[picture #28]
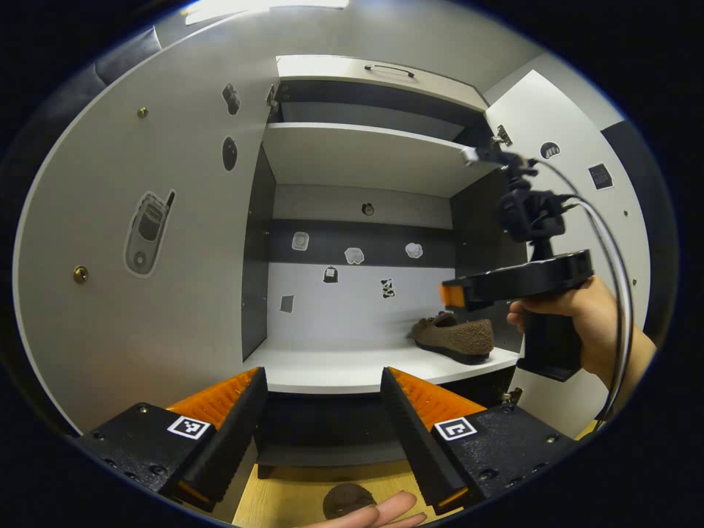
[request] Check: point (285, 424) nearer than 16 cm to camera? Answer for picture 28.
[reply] no
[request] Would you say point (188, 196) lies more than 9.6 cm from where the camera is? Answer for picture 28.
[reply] yes
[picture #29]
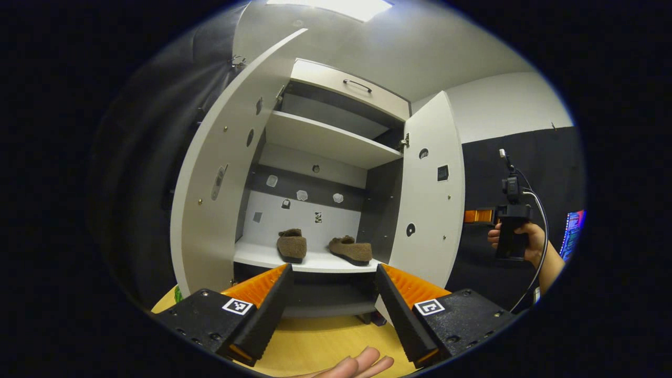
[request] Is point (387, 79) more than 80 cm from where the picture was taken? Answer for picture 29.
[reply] yes
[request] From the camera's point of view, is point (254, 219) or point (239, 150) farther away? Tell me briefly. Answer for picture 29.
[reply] Point (254, 219) is the farther one.
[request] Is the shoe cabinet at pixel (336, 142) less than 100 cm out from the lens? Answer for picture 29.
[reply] yes
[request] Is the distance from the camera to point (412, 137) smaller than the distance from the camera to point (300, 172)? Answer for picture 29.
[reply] yes
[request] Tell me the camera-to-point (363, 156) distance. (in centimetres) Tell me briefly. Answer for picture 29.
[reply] Point (363, 156) sits about 63 cm away.
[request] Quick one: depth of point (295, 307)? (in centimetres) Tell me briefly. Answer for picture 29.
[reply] 41 cm, roughly.
